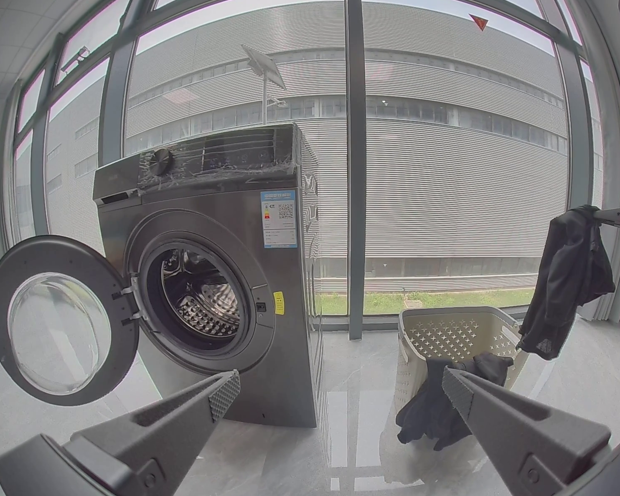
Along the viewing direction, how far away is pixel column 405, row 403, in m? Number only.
0.501

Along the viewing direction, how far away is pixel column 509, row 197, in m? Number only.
0.896

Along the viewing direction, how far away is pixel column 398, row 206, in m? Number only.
1.006

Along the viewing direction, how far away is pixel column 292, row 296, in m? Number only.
0.450

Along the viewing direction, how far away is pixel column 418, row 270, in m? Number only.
1.067

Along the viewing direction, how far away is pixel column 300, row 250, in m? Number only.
0.428

